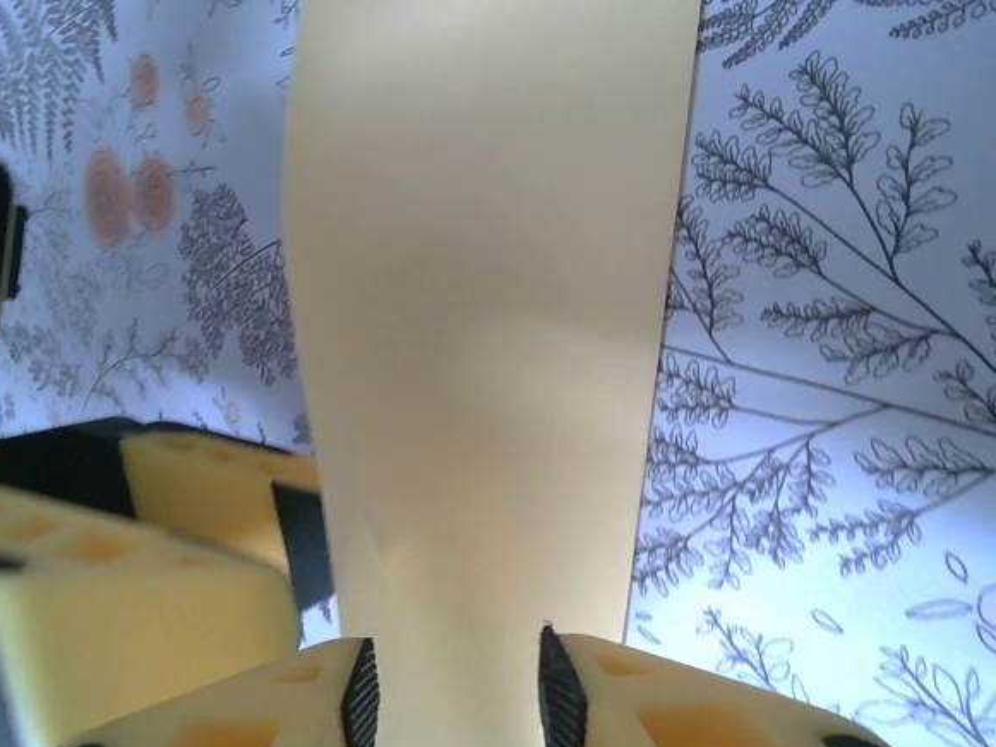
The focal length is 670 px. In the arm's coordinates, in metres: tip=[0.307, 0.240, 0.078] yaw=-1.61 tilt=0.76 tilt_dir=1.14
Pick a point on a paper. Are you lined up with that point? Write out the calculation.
Paper: at (487, 149)
Spot straight below the gripper: (662, 534)
Gap right in the image ≈ -0.044 m
Gap up in the image ≈ 0.084 m
Image right, in the arm's axes = (cos(yaw), sin(yaw)) = (cos(-1.61), sin(-1.61)) = (-0.039, -0.999)
Image up, in the arm's axes = (-sin(yaw), cos(yaw)) = (0.999, -0.039)
Move = gap right × image right + gap up × image up = -0.044 × (-0.039, -0.999) + 0.084 × (0.999, -0.039) = (0.086, 0.041) m
New position = tip + move = (0.307, 0.240) + (0.086, 0.041) = (0.393, 0.281) m
Distance to move = √(0.086² + 0.041²) = 0.095 m
Lined up (within 0.02 m)? 0.095 ≥ 0.02, so no
